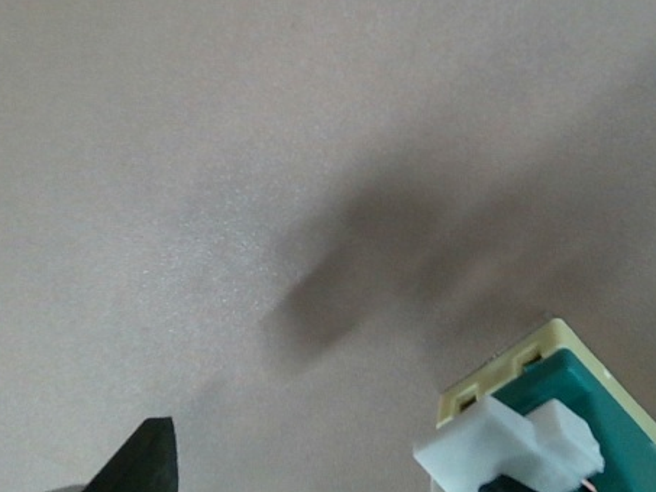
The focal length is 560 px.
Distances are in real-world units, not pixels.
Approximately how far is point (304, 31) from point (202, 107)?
36mm

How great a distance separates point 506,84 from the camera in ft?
0.437

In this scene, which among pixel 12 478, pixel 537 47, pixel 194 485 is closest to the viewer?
pixel 537 47

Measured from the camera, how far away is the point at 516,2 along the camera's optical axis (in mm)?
126

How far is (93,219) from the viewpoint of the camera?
0.586ft

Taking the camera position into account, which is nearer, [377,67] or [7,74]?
[377,67]

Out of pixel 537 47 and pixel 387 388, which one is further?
pixel 387 388

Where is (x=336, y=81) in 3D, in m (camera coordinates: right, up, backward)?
(0.002, 0.043, -0.144)

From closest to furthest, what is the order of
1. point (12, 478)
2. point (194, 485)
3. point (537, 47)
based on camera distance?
point (537, 47) < point (194, 485) < point (12, 478)

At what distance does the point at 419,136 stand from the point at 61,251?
120mm

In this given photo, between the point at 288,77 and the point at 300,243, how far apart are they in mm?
46

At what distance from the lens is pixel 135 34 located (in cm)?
15.5

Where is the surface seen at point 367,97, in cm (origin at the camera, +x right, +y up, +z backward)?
(1.0, 3.9, -14.3)

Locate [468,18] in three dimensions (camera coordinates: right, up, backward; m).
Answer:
(0.034, 0.055, -0.131)

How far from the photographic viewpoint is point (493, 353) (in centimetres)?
15.8

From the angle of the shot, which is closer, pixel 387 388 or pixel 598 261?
pixel 598 261

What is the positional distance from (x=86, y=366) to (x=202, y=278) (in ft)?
0.194

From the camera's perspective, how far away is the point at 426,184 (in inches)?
5.78

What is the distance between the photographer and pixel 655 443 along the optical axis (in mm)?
137

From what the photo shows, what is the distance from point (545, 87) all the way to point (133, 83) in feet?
0.365

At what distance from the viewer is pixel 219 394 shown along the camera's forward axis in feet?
0.619

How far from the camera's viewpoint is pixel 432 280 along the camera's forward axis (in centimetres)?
15.5
